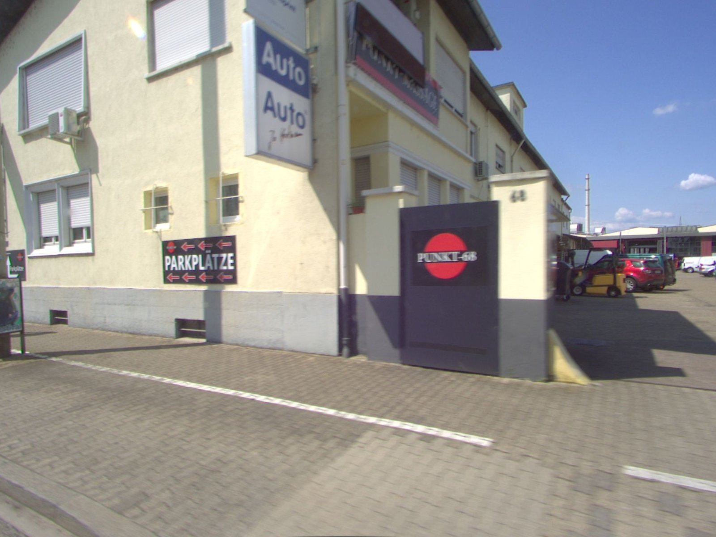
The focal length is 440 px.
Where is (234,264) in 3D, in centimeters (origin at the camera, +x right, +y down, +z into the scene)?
(-213, -6, 752)

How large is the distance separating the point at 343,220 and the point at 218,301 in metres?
2.85

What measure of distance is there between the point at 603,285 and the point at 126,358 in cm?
1897

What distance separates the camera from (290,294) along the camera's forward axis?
682 cm

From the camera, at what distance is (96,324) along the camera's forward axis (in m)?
9.56

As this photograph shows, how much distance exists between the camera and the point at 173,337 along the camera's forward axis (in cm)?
825

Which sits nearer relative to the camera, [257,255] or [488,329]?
[488,329]

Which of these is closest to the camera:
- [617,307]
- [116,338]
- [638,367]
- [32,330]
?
[638,367]

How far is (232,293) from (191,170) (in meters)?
2.39

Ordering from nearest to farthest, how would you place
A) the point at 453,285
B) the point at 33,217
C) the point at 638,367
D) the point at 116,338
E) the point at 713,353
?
the point at 453,285 → the point at 638,367 → the point at 713,353 → the point at 116,338 → the point at 33,217

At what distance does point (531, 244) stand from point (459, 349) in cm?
148

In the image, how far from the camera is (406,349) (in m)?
5.86

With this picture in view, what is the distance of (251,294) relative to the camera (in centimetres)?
725

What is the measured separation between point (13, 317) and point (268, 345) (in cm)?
431

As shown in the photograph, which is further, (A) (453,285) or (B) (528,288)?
(A) (453,285)

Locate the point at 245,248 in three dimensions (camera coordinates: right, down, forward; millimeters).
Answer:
(-1894, -326, 7359)

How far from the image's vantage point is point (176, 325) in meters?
8.24

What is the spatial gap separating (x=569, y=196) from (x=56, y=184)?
137 ft

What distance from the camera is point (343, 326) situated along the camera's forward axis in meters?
6.41

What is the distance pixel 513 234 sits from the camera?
5.21m

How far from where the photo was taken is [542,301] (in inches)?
198

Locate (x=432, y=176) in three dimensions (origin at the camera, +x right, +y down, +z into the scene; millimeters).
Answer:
(1703, -2038, 10236)

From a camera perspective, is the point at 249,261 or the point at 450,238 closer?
the point at 450,238
